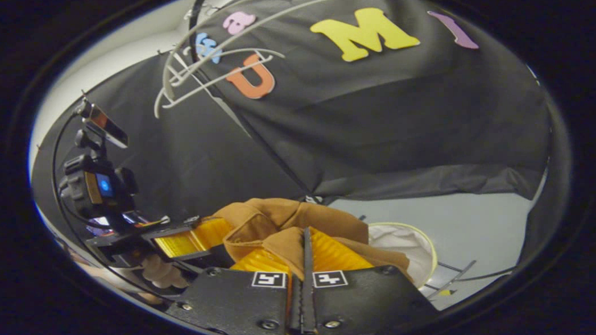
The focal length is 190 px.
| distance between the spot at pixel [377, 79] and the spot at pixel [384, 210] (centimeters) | 104.7 |
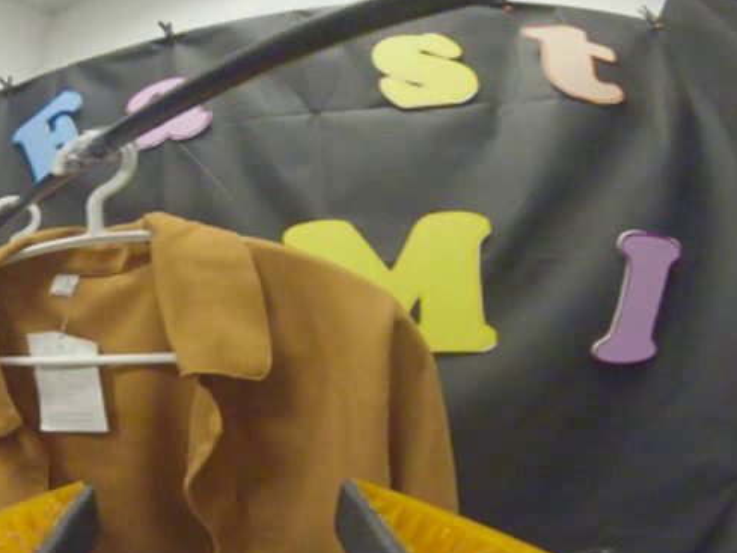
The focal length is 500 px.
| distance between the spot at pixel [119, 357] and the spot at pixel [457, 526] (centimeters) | 25.6 |
